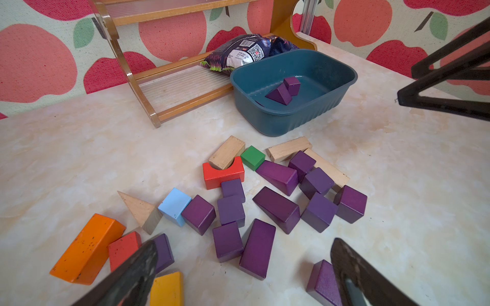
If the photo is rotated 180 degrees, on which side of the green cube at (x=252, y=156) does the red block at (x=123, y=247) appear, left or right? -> right
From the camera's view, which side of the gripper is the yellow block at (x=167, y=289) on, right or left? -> left
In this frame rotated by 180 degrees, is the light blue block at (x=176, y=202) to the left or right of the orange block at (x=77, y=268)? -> left
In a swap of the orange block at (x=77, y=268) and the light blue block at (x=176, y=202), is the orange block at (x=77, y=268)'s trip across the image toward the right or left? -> right
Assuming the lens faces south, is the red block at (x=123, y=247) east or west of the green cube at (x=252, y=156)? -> east
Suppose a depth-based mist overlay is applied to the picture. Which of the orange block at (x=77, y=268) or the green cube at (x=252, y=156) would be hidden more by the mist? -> the green cube
